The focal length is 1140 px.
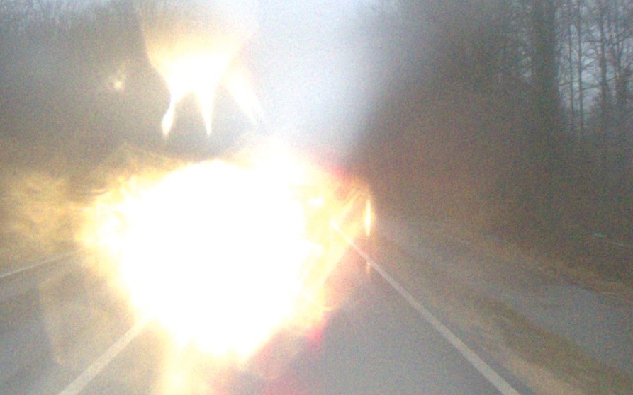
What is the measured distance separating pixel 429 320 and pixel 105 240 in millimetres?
22409

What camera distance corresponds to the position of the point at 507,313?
1468 centimetres

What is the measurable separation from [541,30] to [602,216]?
13.1m

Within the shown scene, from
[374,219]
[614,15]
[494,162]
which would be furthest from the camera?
[494,162]

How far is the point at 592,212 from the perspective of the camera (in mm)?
48448

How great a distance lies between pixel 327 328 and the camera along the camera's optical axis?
24907 millimetres

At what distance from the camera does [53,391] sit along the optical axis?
7.86 m

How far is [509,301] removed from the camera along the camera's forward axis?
1579 cm

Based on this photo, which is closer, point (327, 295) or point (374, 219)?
point (327, 295)

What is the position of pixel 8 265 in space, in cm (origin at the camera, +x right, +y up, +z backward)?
(-621, -132, -2306)

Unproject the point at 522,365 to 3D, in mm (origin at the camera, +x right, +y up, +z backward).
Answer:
(1848, -1441, -10288)

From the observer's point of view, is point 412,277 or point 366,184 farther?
point 366,184

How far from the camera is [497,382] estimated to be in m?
9.04

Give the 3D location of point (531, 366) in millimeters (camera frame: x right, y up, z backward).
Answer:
(1876, -1403, -9995)

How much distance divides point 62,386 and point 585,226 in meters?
33.3

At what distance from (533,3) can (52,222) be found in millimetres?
23423

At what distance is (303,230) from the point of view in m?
25.0

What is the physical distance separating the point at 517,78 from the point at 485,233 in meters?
6.56

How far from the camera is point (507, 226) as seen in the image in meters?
42.3

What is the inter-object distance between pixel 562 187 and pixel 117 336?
2833 centimetres

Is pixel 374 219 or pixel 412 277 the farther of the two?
pixel 374 219

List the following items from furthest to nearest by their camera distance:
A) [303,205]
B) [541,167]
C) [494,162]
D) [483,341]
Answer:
[494,162] → [541,167] → [303,205] → [483,341]

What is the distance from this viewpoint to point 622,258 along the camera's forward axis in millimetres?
32945
